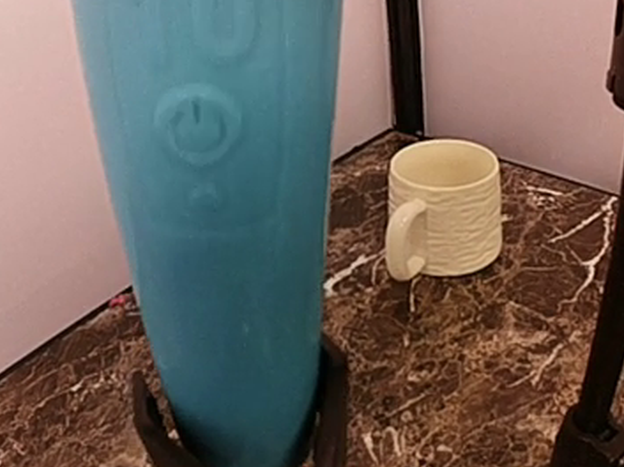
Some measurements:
Input: is point column 426, row 299 further away than 0.8 m from cam
Answer in JSON.
Output: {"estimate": false}
Input: Distance of point column 250, row 153 from the lens, in metres? Answer in JSON.
Output: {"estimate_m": 0.071}
Input: Depth of point column 89, row 464 from the viewer, in metres? Answer in JSON.
Output: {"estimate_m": 0.384}
Input: which one closer to camera, point column 345, row 252 or point column 437, row 197? Answer in JSON.
Output: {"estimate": "point column 437, row 197"}
Input: Between point column 94, row 345 and point column 142, row 232, which is further from where the shot was taken? Answer in JSON.
Output: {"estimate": "point column 94, row 345"}
Input: Compute the norm of the vector from point column 345, row 252 to point column 437, row 197. [metres] Answer in JSON.
Output: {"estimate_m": 0.122}
